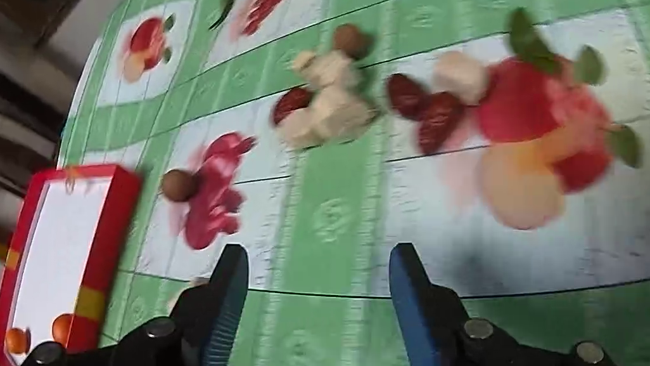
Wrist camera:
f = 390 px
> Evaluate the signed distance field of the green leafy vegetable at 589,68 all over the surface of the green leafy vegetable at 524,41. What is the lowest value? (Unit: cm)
0.9 cm
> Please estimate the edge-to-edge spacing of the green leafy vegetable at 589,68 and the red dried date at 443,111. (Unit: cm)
5.9 cm
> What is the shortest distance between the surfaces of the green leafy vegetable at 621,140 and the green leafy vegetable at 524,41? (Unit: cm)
4.2 cm
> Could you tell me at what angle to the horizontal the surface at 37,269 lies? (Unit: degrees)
5 degrees
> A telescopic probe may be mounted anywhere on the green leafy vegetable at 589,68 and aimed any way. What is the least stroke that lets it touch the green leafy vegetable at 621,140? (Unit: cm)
2.6 cm
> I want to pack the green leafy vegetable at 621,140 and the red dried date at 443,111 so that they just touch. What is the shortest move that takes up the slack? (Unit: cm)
7.1 cm
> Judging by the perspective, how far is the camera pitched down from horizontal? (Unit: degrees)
49 degrees
